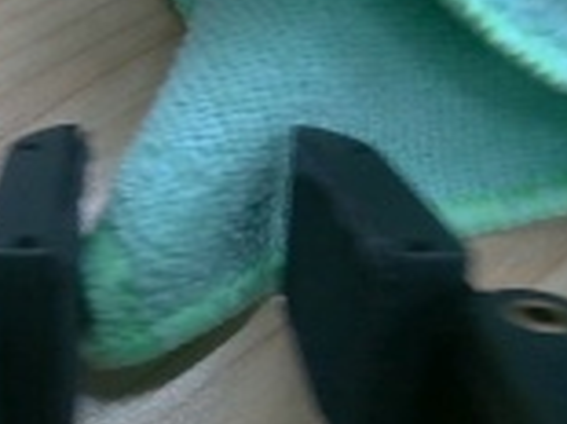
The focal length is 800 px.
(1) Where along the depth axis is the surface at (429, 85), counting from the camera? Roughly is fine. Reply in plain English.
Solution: About 11 centimeters from the camera.
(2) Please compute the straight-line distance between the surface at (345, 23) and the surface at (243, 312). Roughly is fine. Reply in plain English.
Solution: Looks like 4 centimeters.
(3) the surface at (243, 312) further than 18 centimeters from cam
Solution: no
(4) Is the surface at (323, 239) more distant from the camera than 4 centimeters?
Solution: yes
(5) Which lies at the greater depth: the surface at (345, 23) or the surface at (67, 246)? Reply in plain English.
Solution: The surface at (345, 23) lies farther out.
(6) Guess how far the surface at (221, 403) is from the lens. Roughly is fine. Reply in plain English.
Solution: Approximately 11 centimeters.
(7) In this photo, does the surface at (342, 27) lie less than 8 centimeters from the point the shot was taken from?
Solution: no
